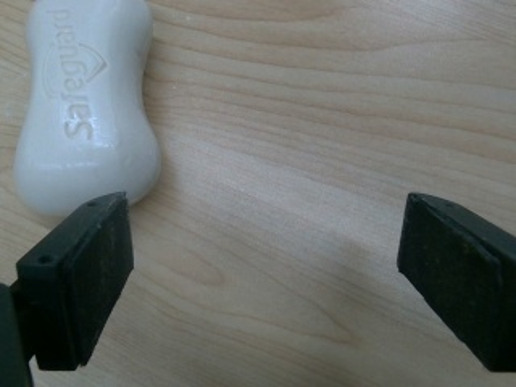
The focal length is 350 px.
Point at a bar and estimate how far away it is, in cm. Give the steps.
Position in the image: (86, 104)
Opposite edges: (28, 109), (144, 109)
Size in pixels = 144 − 28 = 116 px
Actual size ≈ 3.8 cm
Distance from the camera = focal length × actual size / size in pixels = 350 × 3.8 / 116 = 11.5 cm
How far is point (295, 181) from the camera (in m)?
0.133
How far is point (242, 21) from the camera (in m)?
0.157
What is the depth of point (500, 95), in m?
0.137
